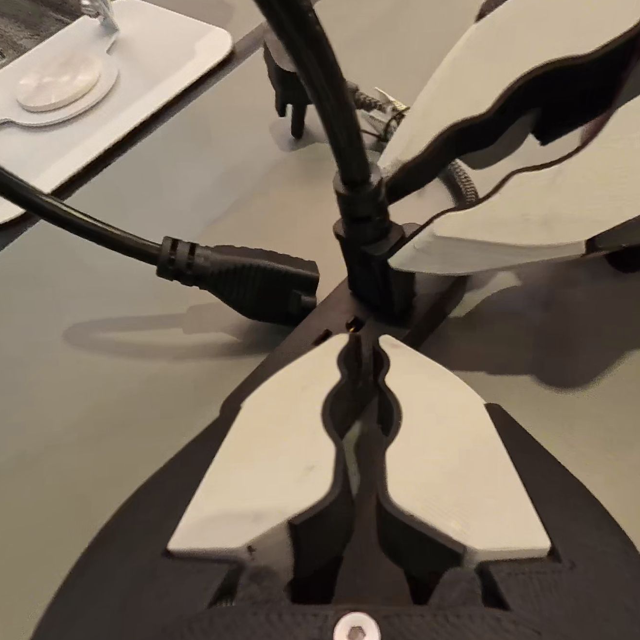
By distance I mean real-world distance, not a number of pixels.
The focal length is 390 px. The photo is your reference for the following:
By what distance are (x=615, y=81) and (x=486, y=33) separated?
39 millimetres

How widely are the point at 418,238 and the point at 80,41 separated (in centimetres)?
38.4

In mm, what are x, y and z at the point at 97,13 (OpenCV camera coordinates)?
(-165, -231, 357)

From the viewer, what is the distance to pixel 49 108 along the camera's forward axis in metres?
0.321

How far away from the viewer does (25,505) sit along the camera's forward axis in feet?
0.576

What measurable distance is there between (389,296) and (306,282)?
4.1 cm

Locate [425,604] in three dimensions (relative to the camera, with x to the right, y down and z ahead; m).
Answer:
(0.036, 0.098, 0.119)

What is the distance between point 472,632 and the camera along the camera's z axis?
43mm

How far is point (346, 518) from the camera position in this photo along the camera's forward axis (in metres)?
0.079

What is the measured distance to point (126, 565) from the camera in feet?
0.203

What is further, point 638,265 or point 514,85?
point 638,265

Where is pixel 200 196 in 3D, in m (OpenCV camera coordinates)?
(-0.068, -0.071, 0.254)

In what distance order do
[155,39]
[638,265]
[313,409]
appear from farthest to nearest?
[155,39], [638,265], [313,409]

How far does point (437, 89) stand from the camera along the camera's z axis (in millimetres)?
116

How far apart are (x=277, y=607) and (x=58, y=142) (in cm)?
34.4

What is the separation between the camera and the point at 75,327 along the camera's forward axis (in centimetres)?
22.2

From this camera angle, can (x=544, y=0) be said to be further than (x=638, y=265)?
No

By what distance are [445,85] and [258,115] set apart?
0.196 meters

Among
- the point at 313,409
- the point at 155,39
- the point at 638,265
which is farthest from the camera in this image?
the point at 155,39

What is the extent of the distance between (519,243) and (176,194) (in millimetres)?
216

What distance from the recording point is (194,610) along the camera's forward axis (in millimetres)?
54

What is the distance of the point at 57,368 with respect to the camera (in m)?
0.211

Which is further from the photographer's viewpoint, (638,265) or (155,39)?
(155,39)
